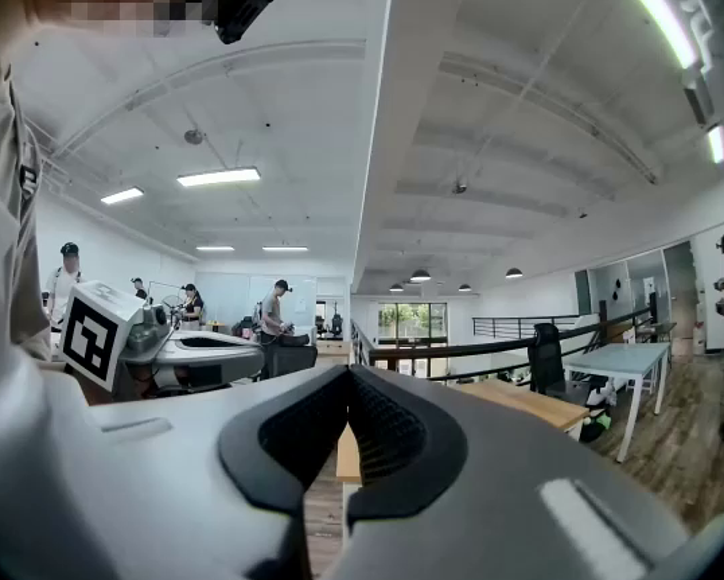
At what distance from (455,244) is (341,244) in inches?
152.34

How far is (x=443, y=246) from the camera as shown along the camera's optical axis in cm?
667.2

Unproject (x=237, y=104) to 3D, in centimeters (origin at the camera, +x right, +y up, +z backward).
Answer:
(-162.3, 240.6, -173.8)

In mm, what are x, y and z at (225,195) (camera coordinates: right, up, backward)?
(-3227, 2180, -3886)

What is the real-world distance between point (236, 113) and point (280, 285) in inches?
100.57

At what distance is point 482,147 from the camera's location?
240.2 cm

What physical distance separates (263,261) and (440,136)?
5926 mm

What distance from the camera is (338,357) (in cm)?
271.3

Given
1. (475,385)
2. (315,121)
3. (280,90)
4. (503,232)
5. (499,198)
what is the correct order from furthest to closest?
(503,232)
(499,198)
(315,121)
(280,90)
(475,385)

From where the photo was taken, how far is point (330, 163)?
124.09 inches

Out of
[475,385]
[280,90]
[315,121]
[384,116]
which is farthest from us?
[315,121]

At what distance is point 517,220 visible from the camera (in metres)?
4.730

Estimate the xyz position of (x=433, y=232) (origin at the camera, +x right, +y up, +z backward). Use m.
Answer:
(2.001, 1.573, -5.290)

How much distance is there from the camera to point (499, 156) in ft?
8.119

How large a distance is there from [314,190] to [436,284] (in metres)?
6.099

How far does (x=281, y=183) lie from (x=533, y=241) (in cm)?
772.3

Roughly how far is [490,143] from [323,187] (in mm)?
3193

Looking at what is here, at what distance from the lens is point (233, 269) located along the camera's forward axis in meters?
5.971

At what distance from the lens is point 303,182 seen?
366.9 centimetres

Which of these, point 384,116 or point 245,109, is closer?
point 384,116

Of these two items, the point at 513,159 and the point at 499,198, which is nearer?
the point at 513,159

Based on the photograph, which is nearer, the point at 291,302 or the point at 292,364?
the point at 292,364

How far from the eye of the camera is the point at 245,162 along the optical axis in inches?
113.92
